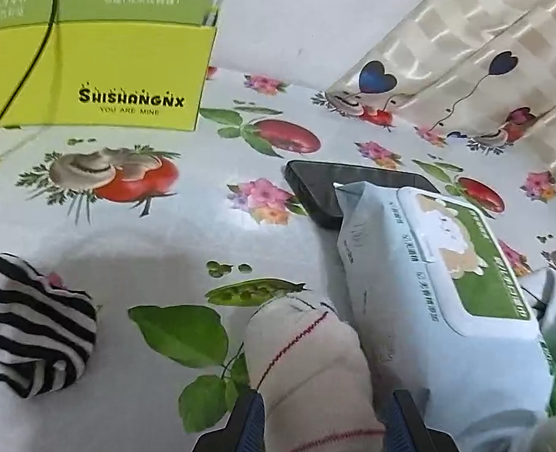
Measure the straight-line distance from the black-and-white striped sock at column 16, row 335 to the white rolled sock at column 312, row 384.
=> Around 117 mm.
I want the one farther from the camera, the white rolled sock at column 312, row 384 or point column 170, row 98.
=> Point column 170, row 98.
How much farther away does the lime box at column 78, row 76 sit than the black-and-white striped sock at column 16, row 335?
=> Around 147 mm.
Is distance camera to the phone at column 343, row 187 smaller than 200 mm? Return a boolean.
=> False
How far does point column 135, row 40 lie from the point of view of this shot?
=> Around 258 mm.
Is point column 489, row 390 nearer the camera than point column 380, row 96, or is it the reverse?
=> Point column 489, row 390.
